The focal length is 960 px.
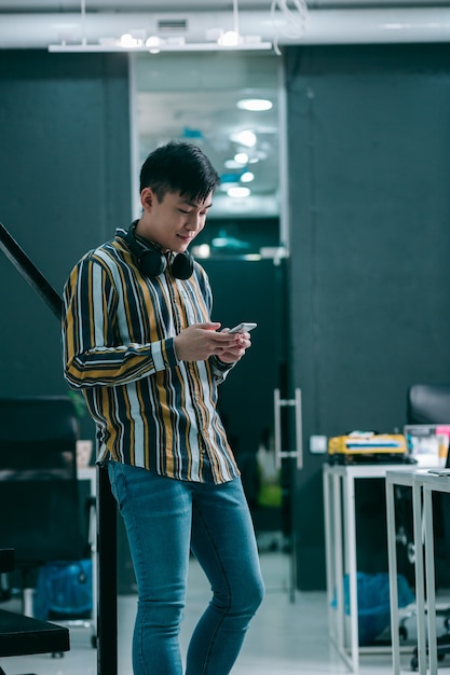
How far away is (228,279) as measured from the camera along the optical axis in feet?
22.1

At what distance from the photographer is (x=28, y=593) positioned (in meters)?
4.32

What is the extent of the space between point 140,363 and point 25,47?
14.6 ft

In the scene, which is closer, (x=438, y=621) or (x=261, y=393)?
(x=438, y=621)

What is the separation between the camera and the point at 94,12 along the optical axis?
5.85 meters

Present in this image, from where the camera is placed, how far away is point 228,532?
1.92 metres

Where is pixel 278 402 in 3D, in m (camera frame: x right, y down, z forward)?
(0.32, 0.39, 5.73)

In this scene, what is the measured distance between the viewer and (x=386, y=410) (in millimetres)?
5781

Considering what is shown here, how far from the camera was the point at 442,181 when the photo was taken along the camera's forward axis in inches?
233

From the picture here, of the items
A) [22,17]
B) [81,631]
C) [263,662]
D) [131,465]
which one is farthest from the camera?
[22,17]

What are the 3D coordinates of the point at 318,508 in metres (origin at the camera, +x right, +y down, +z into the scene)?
(0.56, 1.02, 5.73)

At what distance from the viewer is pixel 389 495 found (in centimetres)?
316

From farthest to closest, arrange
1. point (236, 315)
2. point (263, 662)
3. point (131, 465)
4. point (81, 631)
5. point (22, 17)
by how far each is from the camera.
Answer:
point (236, 315) → point (22, 17) → point (81, 631) → point (263, 662) → point (131, 465)

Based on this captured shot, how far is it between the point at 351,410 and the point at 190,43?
2.36 metres

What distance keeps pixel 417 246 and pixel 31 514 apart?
9.91 feet

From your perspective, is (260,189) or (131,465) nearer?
(131,465)

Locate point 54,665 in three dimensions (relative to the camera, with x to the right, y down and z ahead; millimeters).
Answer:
(-677, 1305, 3809)

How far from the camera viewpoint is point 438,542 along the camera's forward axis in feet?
13.6

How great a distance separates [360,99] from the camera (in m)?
5.92

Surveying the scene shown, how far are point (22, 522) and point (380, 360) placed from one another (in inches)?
103

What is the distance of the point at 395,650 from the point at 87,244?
138 inches

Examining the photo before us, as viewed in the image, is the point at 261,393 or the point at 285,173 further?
the point at 261,393

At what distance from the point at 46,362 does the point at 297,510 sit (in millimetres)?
1735
